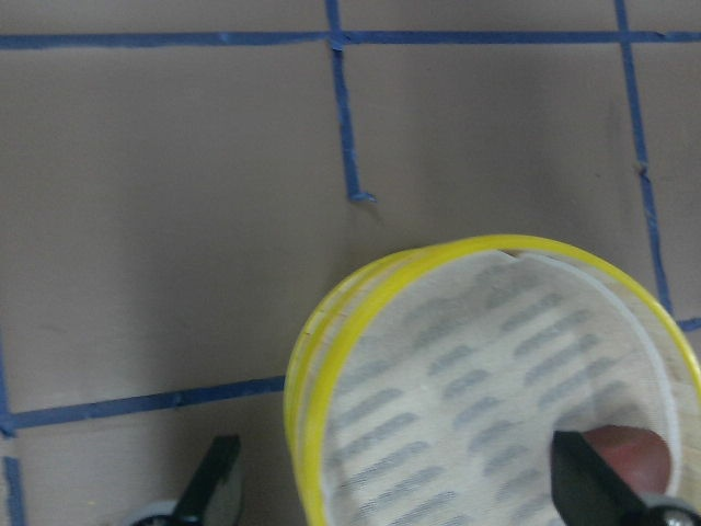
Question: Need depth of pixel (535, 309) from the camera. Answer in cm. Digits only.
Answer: 29.1

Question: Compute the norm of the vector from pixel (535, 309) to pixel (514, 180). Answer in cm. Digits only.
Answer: 13.3

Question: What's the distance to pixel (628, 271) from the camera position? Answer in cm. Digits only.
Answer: 40.0

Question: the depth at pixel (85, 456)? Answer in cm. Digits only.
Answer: 32.4

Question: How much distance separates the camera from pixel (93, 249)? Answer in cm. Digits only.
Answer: 33.2

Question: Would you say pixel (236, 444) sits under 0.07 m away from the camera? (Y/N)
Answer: N

